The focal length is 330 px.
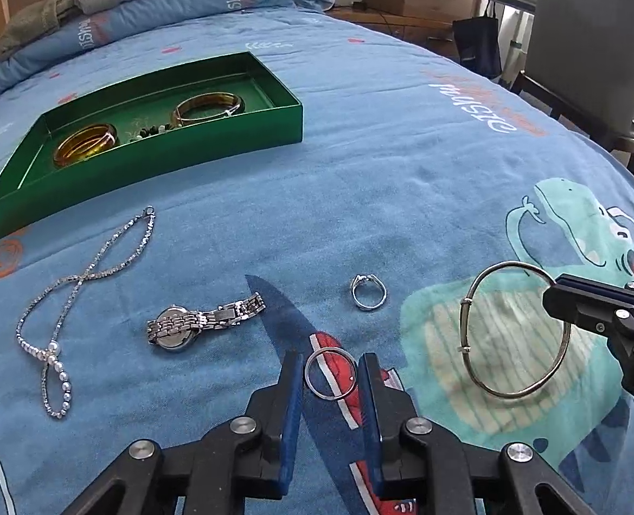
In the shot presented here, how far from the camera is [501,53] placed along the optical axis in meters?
1.38

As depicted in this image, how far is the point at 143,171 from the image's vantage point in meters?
0.23

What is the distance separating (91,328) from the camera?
0.15 metres

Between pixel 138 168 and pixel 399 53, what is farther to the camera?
pixel 399 53

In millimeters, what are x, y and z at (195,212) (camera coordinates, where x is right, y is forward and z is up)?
(-80, 208, 30)

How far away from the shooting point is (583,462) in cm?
11.0

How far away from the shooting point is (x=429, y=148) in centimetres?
27.3

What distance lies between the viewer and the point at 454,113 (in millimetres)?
332

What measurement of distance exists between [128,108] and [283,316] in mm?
353

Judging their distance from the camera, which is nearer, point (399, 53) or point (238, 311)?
point (238, 311)

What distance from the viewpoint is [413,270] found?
0.18 m

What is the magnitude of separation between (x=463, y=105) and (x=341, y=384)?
1.208 ft

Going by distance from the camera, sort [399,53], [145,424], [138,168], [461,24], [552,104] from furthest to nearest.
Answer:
[461,24] > [552,104] > [399,53] > [138,168] > [145,424]

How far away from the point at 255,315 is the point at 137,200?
0.14 metres

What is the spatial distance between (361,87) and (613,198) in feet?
1.07

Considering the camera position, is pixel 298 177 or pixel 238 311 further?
pixel 298 177

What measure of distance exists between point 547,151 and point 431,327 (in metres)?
0.28

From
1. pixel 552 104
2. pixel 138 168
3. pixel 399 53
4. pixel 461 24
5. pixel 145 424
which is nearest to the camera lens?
pixel 145 424

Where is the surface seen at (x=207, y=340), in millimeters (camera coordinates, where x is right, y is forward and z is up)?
(-53, 153, -40)

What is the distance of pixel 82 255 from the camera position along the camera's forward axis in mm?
184

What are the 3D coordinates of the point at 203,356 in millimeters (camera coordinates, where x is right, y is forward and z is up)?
(-54, 147, -47)

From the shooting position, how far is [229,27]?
713 millimetres

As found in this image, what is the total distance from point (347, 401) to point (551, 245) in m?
0.19
